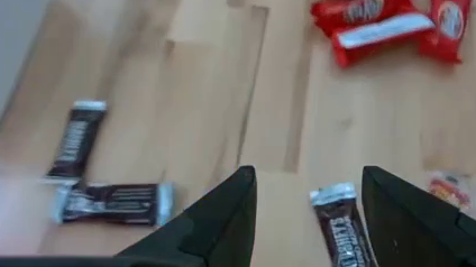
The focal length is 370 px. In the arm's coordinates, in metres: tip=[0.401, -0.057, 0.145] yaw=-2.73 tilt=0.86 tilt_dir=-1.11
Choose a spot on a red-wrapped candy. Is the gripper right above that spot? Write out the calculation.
Red-wrapped candy: at (439, 45)
Where the gripper would land: (306, 256)
Error right in the image ≈ 0.111 m
Error up in the image ≈ 0.154 m
Image right, in the arm's axes = (cos(yaw), sin(yaw)) = (cos(-2.73), sin(-2.73)) = (-0.916, -0.400)
Image up, in the arm's axes = (-sin(yaw), cos(yaw)) = (0.400, -0.916)
Move = error right × image right + error up × image up = 0.111 × (-0.916, -0.400) + 0.154 × (0.400, -0.916) = (-0.040, -0.185) m
Target = tip + move = (0.401, -0.057) + (-0.040, -0.185) = (0.361, -0.242) m
Length of the move = √((-0.040)² + (-0.185)²) = 0.189 m
Lined up (within 0.02 m)? 0.189 ≥ 0.02, so no
